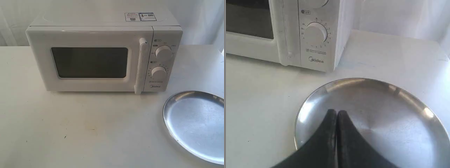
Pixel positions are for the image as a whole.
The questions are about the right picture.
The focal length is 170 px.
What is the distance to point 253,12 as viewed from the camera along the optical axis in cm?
38.6

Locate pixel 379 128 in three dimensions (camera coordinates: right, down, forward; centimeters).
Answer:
(7.6, 9.2, 31.2)

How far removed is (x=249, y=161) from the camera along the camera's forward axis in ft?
0.83

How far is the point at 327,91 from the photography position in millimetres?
370

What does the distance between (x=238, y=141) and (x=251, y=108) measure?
7.1 cm

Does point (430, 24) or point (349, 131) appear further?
point (430, 24)

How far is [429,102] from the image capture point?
38.3 centimetres

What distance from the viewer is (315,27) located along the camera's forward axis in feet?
1.13

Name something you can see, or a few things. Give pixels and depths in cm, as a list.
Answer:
- tray (383, 116): 33.5 cm

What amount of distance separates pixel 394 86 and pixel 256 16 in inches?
13.70

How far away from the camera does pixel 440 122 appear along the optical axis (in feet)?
1.02

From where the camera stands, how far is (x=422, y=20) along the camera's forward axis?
0.71 meters

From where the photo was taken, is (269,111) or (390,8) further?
(390,8)

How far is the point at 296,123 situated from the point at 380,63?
322mm

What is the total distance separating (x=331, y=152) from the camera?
6.9 centimetres

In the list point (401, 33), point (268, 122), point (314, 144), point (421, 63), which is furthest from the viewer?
point (401, 33)

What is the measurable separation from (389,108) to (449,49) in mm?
510

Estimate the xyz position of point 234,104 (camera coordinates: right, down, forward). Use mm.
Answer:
(-203, 53, 342)
